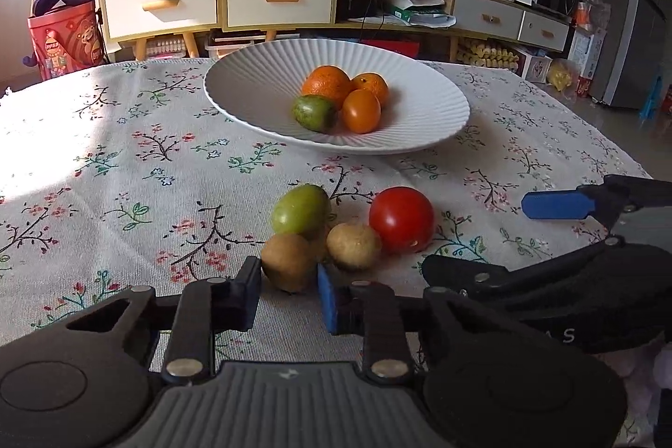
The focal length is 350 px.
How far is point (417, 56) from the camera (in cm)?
134.4
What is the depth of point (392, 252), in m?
0.18
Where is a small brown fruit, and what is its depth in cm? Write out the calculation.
Pixel: (289, 262)
Edge pixels: (289, 234), (289, 292)
Span in pixels = 292 - 234 = 58 px
Physical span ≈ 2.6 cm
Depth = focal length · physical span / span in pixels = 350 · 2.6 / 58 = 15.7 cm
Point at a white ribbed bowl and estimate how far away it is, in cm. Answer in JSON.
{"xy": [252, 87], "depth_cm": 28.1}
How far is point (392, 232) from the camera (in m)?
0.17
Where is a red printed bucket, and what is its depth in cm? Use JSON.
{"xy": [65, 40], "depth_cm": 88.9}
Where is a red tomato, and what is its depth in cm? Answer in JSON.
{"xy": [401, 220], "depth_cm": 16.7}
